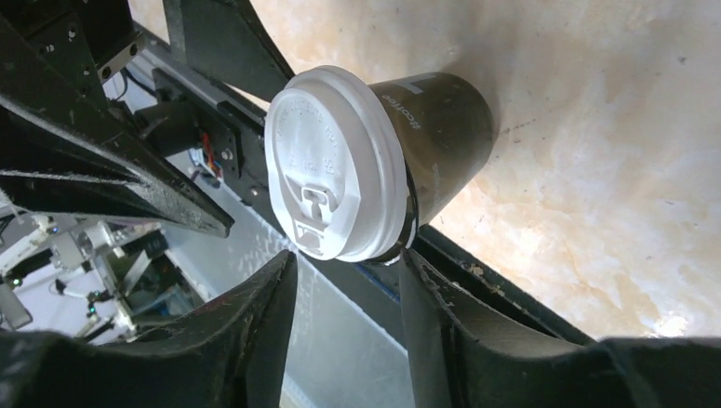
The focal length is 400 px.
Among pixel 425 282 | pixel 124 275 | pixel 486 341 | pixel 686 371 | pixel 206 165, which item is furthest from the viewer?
pixel 124 275

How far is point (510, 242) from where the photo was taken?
0.252 m

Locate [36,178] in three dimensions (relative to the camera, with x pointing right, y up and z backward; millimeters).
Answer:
(-123, 10, -150)

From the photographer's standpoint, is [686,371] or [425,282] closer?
[686,371]

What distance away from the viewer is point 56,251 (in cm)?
73.9

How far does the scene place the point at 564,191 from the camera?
8.35 inches

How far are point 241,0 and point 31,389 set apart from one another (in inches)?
7.10

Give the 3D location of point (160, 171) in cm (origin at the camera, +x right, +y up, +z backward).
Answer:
(-7.1, 1.1, -14.1)

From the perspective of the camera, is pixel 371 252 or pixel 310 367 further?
pixel 310 367

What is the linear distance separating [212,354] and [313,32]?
0.276 meters

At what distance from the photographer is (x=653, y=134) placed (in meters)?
0.172

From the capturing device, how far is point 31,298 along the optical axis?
10.233 ft

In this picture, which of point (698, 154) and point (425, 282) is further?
point (698, 154)

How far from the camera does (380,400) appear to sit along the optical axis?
472 millimetres

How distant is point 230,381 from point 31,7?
0.156 meters

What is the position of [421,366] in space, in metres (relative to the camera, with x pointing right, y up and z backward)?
(0.016, -0.044, -0.108)

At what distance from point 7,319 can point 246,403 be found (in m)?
0.931

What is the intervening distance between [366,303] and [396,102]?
26.8 centimetres

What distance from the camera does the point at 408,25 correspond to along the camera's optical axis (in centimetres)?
23.5

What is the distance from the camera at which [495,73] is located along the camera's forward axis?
0.211 metres

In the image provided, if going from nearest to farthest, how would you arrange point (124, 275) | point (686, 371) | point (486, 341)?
1. point (686, 371)
2. point (486, 341)
3. point (124, 275)

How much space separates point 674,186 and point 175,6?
0.782 feet

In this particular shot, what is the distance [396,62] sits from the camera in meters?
0.253
